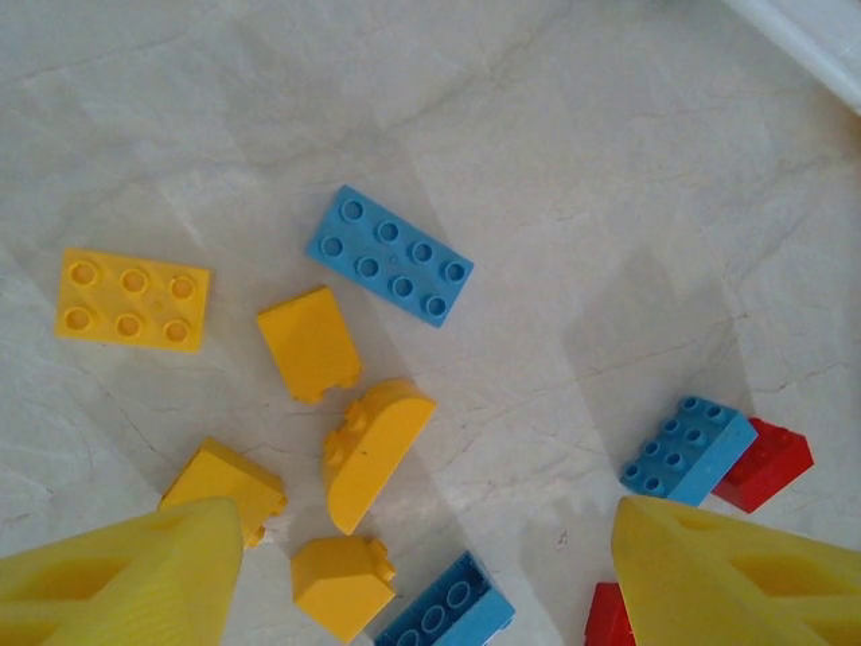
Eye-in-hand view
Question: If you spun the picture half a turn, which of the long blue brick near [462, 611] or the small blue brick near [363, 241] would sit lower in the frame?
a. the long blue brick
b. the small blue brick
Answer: b.

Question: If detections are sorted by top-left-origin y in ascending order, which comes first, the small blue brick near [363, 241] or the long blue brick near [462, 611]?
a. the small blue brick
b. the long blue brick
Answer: a.

